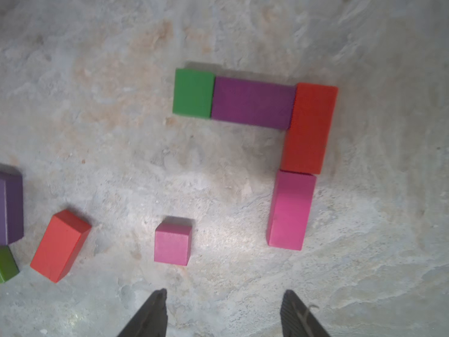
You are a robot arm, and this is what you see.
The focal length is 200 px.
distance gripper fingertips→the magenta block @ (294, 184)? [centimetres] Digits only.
10.1
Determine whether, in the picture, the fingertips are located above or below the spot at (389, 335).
above
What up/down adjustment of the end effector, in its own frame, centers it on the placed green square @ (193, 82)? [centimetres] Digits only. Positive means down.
-8.1
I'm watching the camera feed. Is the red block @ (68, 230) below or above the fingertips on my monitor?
above
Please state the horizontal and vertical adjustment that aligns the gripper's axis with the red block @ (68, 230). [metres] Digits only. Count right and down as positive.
-0.142, 0.033
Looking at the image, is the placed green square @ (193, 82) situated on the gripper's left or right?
left
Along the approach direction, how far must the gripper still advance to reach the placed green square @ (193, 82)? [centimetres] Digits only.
10.6
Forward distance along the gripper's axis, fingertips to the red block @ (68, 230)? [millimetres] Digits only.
84
